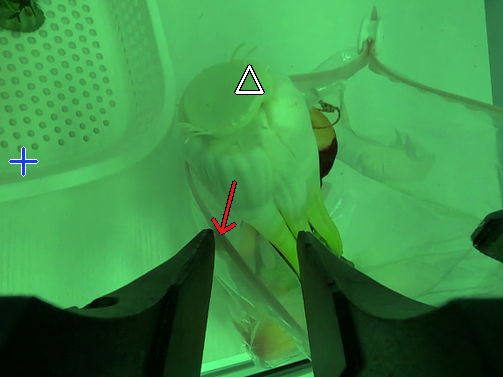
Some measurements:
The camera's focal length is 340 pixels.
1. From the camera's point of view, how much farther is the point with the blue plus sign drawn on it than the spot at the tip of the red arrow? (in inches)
5.4
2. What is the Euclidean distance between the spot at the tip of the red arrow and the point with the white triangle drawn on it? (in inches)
3.0
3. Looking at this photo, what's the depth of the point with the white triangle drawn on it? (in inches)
5.0
